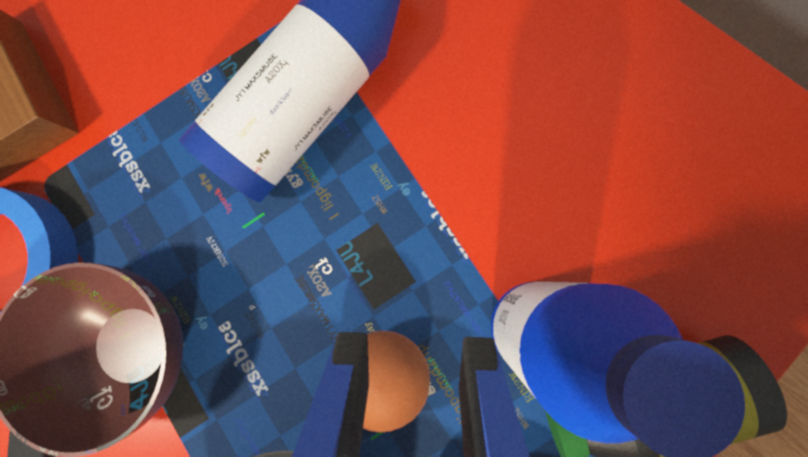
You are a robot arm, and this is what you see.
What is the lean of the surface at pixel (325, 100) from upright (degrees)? 25 deg.
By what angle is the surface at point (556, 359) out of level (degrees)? 66 deg.
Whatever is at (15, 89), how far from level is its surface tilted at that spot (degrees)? 0 deg.
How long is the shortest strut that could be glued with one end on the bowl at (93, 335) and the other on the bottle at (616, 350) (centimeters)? 18.8 centimetres.
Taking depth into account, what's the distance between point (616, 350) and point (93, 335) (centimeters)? 32.9 centimetres.
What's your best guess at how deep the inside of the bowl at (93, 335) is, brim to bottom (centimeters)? 4.9 centimetres.
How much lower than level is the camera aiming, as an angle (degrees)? 82 deg.
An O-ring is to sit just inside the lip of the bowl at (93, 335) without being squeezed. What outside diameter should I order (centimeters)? 10.4 centimetres.
